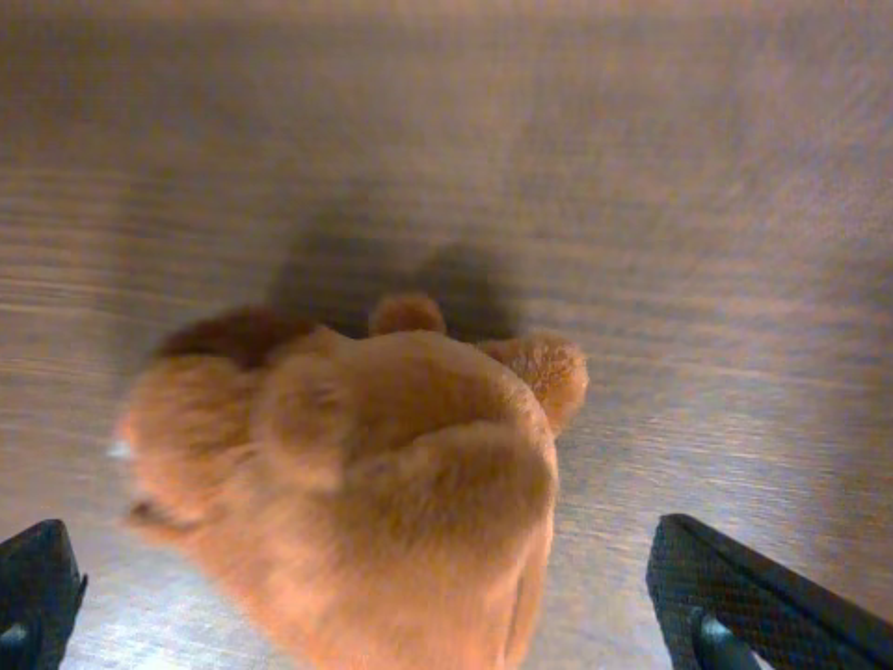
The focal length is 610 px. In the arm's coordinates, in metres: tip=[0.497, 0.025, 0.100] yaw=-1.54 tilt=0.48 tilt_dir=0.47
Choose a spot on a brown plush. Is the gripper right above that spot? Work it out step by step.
Brown plush: at (345, 466)
Where the gripper would land: (397, 497)
Offset right in the image ≈ -0.012 m
Offset up in the image ≈ 0.005 m
Image right, in the arm's axes = (cos(yaw), sin(yaw)) = (cos(-1.54), sin(-1.54)) = (0.031, -1.000)
Image up, in the arm's axes = (-sin(yaw), cos(yaw)) = (1.000, 0.031)
Move = offset right × image right + offset up × image up = -0.012 × (0.031, -1.000) + 0.005 × (1.000, 0.031) = (0.005, 0.012) m
Goal = tip + move = (0.497, 0.025) + (0.005, 0.012) = (0.502, 0.037) m
Distance to move = √(0.005² + 0.012²) = 0.013 m
Lined up (within 0.02 m)? 0.013 < 0.02, so yes
